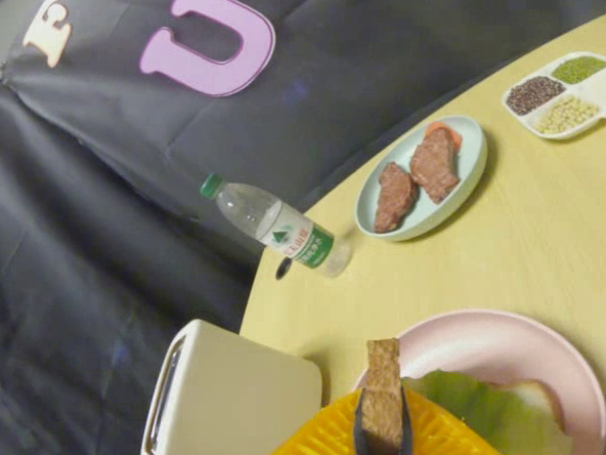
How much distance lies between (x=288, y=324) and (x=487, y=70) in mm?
658

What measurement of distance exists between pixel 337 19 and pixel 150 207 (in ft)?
2.240

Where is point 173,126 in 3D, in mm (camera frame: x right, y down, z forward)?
(-336, -288, 766)

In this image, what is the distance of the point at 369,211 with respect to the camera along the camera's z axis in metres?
0.462

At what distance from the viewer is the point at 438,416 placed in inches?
3.84

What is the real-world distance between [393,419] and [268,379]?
0.700ft

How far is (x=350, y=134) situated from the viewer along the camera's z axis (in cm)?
71.6

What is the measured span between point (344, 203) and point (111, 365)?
0.674 metres

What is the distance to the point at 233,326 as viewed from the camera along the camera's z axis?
83.9 centimetres

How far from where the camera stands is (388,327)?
1.028 ft

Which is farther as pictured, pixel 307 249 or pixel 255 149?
pixel 255 149

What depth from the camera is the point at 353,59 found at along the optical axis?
1.942ft

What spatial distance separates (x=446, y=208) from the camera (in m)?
0.319

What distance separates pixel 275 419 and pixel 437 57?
70.6 centimetres

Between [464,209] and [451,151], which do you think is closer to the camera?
[464,209]

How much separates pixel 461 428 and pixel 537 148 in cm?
33.5

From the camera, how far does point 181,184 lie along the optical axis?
85.7cm

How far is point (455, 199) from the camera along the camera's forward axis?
314 mm

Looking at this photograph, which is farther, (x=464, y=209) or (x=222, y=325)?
(x=222, y=325)

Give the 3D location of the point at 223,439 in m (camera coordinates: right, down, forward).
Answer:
(-0.079, 0.190, 0.219)

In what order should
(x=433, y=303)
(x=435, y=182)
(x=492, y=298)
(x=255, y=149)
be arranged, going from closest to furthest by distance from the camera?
1. (x=492, y=298)
2. (x=433, y=303)
3. (x=435, y=182)
4. (x=255, y=149)

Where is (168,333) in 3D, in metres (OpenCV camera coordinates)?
(-0.345, 0.279, 0.743)

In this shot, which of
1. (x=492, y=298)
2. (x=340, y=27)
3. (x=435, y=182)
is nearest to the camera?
(x=492, y=298)
